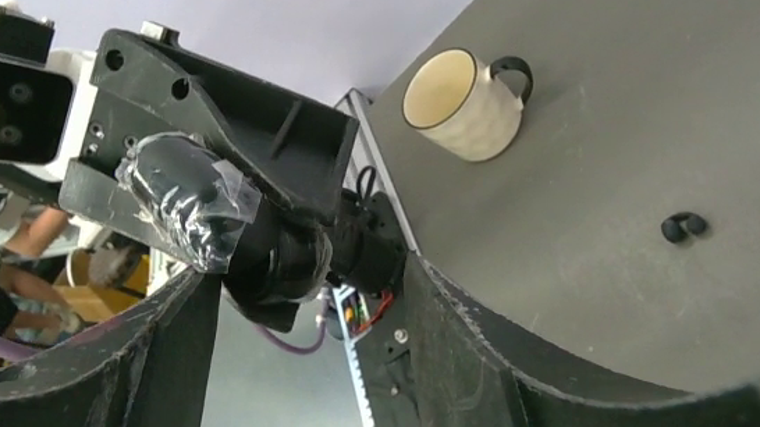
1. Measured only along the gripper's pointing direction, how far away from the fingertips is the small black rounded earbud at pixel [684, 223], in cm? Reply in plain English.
The along-axis distance from the fingertips to the small black rounded earbud at pixel [684, 223] works out to 15.1 cm.
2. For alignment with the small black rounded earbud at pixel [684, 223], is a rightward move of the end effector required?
Yes
